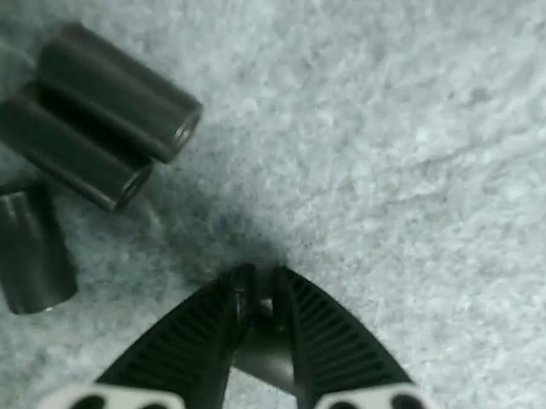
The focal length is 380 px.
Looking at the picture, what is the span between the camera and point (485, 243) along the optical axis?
0.360 feet

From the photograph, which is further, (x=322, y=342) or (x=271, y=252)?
(x=271, y=252)

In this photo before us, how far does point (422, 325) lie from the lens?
0.119 m

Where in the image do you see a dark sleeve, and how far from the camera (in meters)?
[264, 363], 0.111 meters

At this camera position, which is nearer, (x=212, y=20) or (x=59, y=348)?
(x=212, y=20)

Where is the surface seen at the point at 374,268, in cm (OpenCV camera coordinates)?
(2.7, 1.9, 11.4)

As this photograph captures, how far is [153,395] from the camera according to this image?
0.073 m

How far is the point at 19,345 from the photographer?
122 millimetres

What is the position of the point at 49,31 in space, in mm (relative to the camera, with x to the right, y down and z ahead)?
(-57, -42, 93)

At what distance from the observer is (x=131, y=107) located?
8.6 cm

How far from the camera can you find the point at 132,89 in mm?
86

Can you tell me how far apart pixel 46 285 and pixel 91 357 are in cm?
3.5

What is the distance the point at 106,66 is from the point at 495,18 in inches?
3.55

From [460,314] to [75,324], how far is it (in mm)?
118

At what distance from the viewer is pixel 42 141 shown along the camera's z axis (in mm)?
87

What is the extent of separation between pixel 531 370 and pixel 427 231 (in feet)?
0.202

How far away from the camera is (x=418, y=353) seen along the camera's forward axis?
12.3 centimetres
